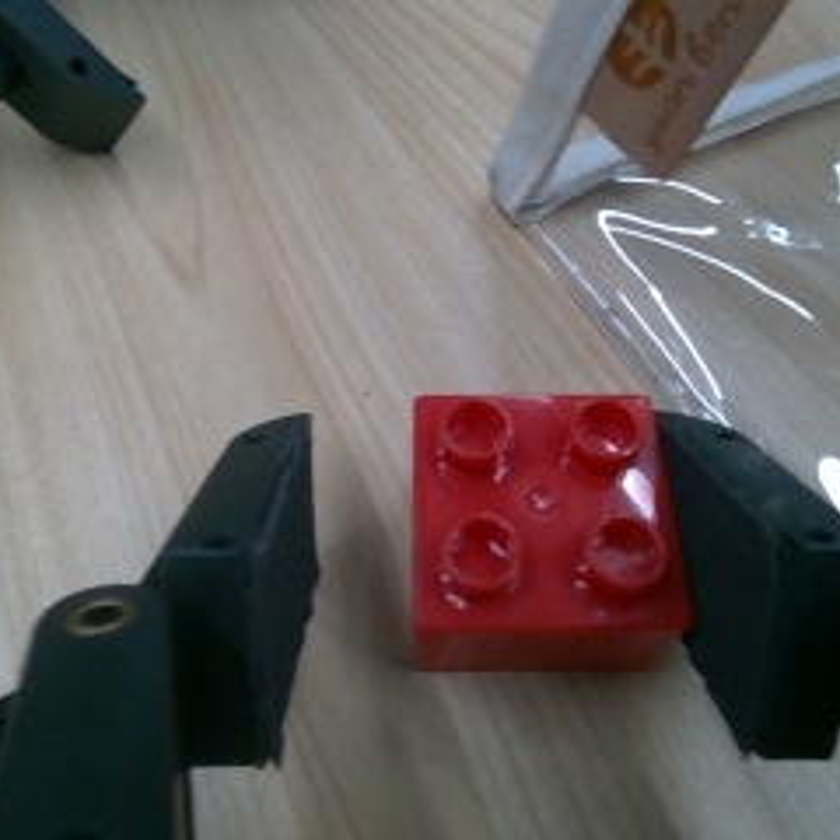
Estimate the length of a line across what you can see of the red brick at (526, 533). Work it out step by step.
True size ≈ 2.8 cm
Edge pixels: (414, 533), (673, 533)
Apparent size = 673 - 414 = 259 px
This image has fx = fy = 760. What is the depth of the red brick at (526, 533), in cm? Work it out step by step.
Depth = focal length · true size / apparent size = 760 · 2.8 / 259 = 8.2 cm
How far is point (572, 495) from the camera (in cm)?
8.5
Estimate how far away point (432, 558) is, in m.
0.081
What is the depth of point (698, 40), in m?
0.098
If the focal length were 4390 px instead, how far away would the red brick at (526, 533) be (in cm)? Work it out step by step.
Depth = focal length · true size / apparent size = 4390 · 2.8 / 259 = 47.5 cm
